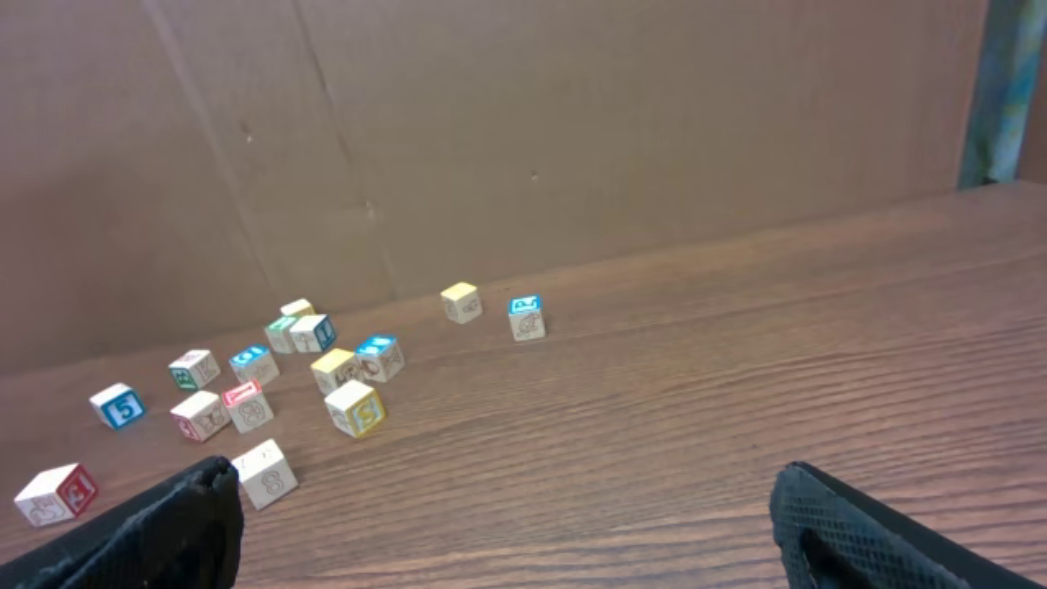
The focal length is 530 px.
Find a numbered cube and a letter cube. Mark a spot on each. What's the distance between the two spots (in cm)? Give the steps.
Numbered cube: at (118, 406), depth ≈ 50.8 cm
Letter cube: at (525, 308), depth ≈ 48.5 cm
Gap across the image ≈ 40.5 cm
Depth gap = 50.8 − 48.5 = 2.3 cm
Total distance = √(gap across the image² + depth gap²) = √(40.5² + 2.3²) = 40.6 cm
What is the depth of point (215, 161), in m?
0.576
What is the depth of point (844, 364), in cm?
37.3
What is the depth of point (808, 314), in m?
0.435
